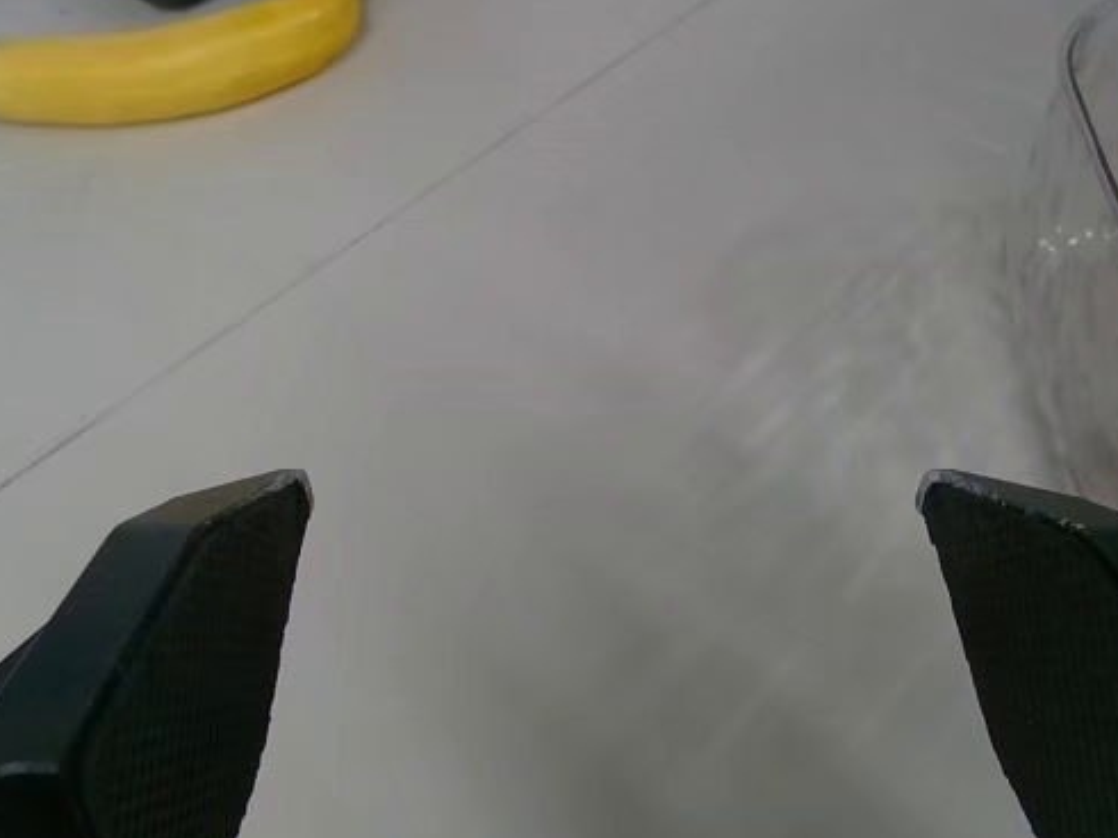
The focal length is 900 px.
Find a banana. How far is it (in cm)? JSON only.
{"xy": [196, 67], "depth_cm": 36.3}
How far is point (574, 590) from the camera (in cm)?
21.8
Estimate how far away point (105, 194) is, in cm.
34.0
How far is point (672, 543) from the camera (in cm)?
22.4
